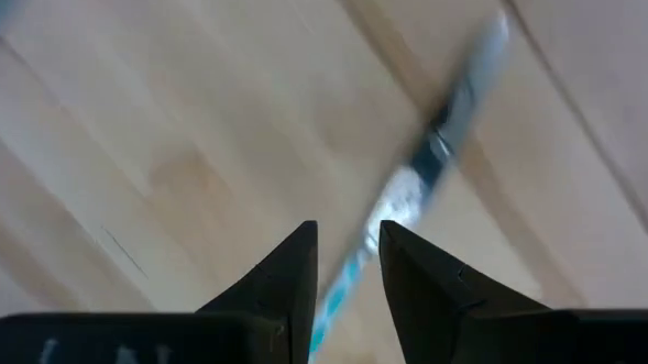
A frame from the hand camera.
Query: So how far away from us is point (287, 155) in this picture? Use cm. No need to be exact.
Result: 16 cm.
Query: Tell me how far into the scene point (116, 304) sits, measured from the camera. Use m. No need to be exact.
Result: 0.21 m.
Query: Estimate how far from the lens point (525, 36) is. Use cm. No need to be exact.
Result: 12 cm.
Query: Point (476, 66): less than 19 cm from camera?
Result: Yes.
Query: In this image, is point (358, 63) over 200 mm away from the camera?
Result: No.
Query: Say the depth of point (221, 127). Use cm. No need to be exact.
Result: 16 cm.
